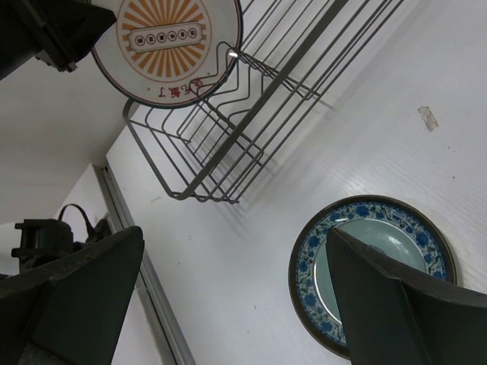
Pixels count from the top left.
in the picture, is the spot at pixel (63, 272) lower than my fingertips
yes
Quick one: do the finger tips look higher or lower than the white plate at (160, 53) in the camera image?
lower
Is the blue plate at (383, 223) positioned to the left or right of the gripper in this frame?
right
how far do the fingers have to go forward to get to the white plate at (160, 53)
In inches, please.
10.6 in
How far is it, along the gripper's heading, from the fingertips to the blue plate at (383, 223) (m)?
0.092 m
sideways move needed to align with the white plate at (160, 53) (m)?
0.093 m left
